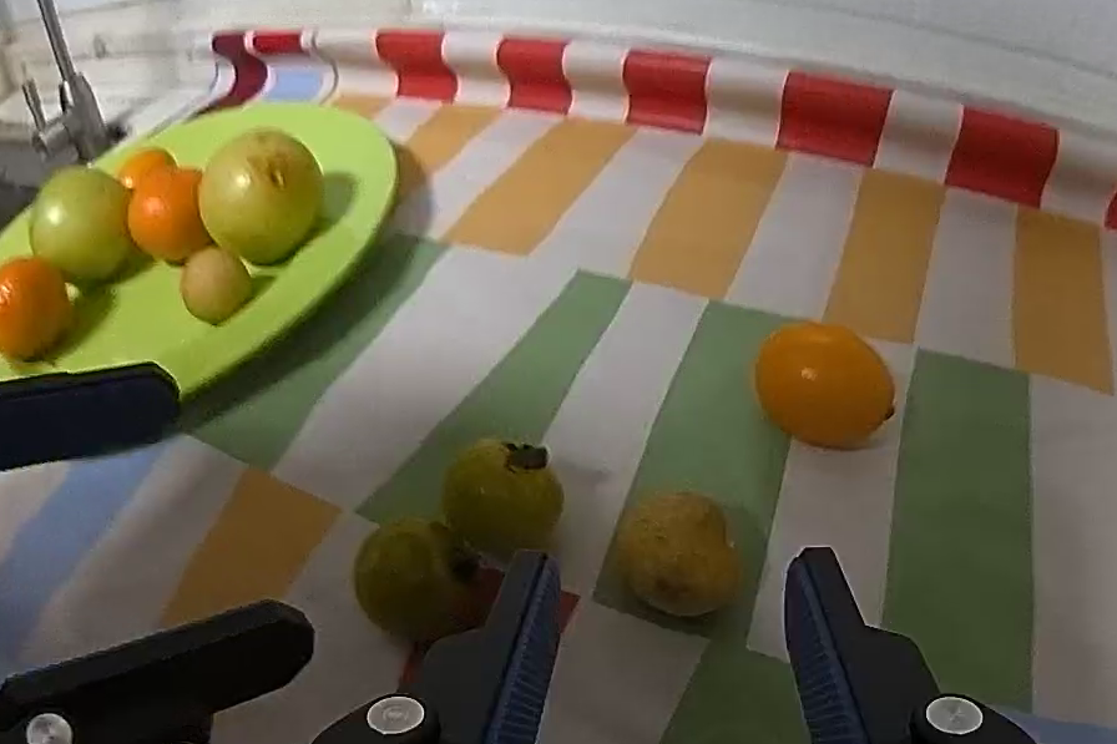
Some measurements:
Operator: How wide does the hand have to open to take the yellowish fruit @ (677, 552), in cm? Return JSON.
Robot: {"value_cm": 2.9}
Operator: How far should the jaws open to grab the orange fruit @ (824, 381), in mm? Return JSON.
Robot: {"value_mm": 39}
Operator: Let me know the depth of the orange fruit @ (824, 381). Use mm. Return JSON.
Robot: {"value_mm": 197}
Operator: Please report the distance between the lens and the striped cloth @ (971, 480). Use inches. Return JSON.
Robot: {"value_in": 7.9}
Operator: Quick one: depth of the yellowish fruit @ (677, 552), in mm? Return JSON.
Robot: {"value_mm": 162}
